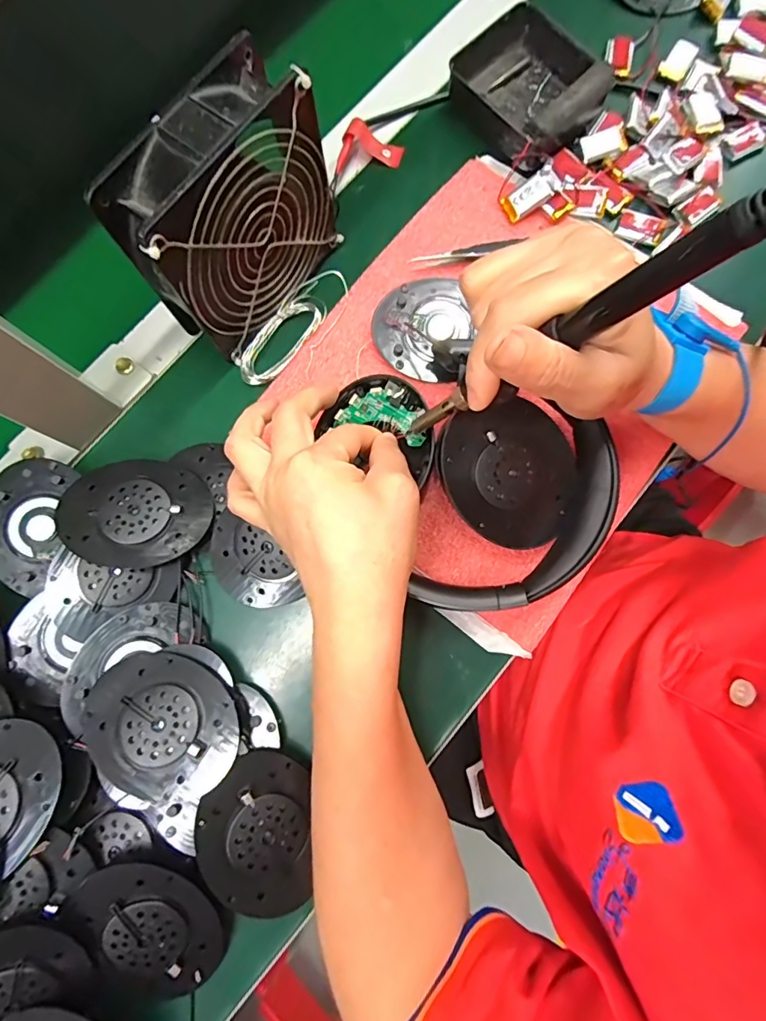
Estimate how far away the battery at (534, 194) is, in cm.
33.7
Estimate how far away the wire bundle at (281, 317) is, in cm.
33.1
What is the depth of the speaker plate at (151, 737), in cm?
27.2
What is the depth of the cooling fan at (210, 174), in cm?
28.4
